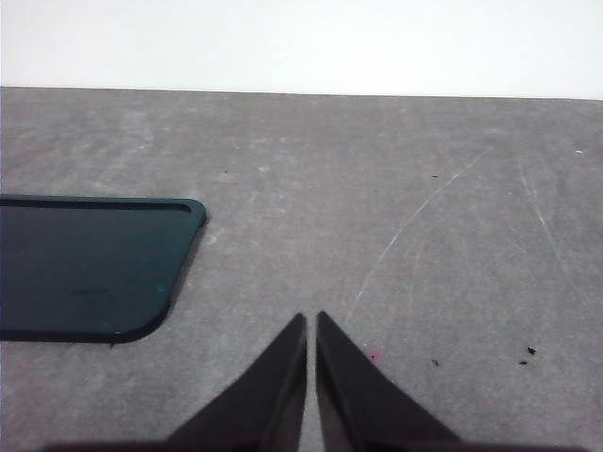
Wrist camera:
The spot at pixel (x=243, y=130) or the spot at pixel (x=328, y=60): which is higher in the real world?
the spot at pixel (x=328, y=60)
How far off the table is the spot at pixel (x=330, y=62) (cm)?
approximately 5.3cm
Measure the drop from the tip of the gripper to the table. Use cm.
approximately 11.5cm
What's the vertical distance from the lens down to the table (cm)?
approximately 20.8cm
